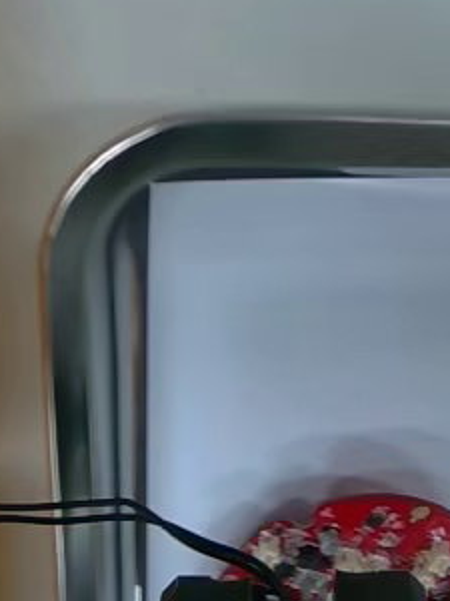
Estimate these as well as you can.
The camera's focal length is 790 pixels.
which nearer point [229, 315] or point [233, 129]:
point [233, 129]
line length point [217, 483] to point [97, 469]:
2 inches
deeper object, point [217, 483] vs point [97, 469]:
point [217, 483]
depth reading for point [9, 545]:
10 inches
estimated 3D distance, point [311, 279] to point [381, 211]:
1 inch
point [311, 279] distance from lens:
9 inches
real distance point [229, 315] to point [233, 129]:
3 inches
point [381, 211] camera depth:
9 inches
